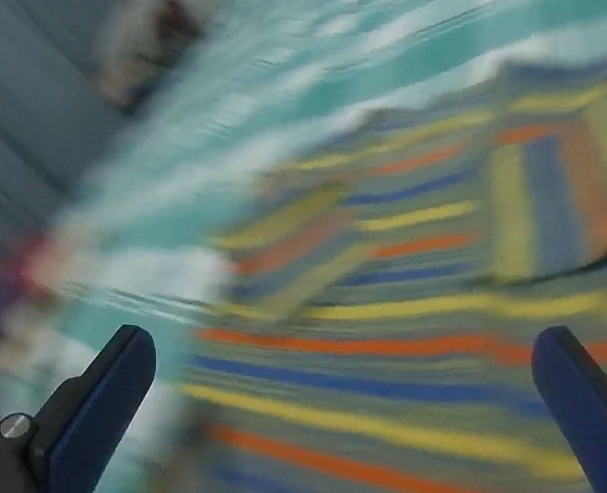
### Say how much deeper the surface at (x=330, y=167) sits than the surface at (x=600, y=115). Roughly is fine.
20 cm

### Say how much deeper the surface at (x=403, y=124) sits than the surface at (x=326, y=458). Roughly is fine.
14 cm

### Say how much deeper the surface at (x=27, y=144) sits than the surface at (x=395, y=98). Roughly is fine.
139 cm

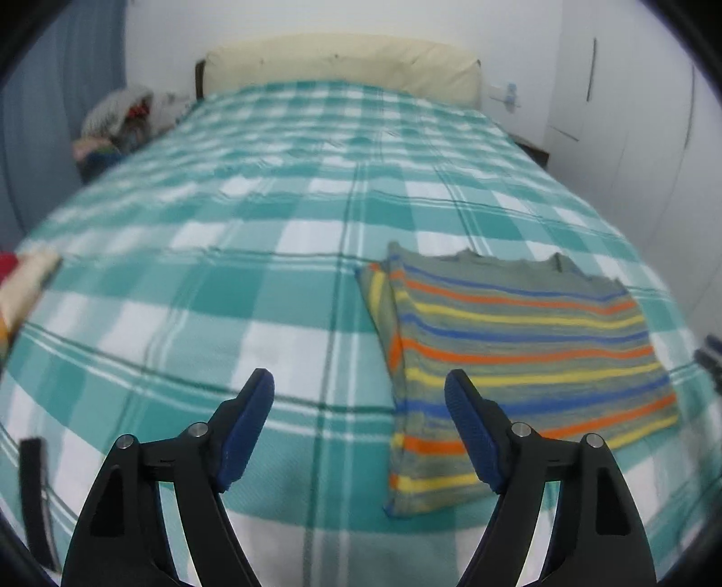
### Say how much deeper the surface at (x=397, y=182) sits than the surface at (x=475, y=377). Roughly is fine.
26 cm

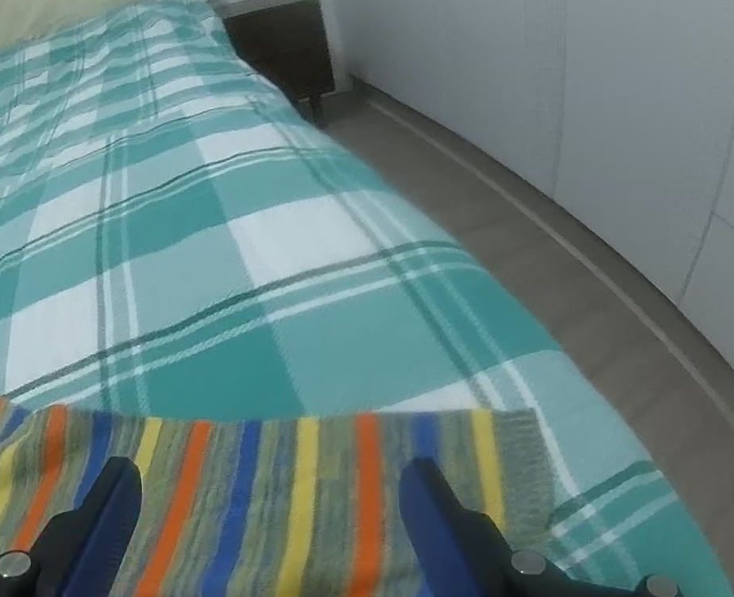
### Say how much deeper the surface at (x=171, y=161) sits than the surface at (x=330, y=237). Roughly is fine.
11 cm

